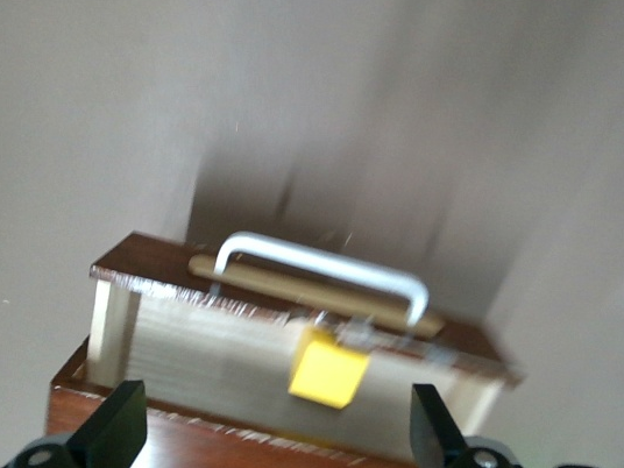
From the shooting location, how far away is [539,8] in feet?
1.354

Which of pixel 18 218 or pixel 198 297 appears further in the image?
pixel 18 218

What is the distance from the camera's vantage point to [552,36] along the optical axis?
0.421 m

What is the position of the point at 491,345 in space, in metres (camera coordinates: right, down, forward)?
(0.144, 0.089, 0.360)

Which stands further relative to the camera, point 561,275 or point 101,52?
point 561,275

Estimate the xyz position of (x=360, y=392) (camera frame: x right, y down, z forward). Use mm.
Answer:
(45, 148, 418)

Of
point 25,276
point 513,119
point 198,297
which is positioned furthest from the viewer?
point 25,276

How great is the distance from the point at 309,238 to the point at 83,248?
25.8cm

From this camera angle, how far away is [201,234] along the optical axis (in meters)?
0.502

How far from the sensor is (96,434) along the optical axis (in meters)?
0.117

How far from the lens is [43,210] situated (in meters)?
0.497

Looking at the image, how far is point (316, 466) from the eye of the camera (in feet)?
1.183

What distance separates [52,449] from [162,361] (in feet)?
1.042

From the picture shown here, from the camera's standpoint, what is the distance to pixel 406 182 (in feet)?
1.559

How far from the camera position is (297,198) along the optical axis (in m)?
0.485

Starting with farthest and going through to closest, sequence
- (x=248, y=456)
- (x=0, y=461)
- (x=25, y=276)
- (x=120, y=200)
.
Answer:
(x=0, y=461) → (x=25, y=276) → (x=120, y=200) → (x=248, y=456)

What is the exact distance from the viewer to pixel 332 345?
0.344 metres

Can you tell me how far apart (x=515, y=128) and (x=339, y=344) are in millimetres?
288

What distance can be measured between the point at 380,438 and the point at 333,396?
11.3 centimetres

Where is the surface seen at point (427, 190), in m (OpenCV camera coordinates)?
(0.123, -0.046, 0.478)

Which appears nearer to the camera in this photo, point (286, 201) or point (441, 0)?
point (441, 0)

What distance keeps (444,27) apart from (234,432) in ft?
1.317

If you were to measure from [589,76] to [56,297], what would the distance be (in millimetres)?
629
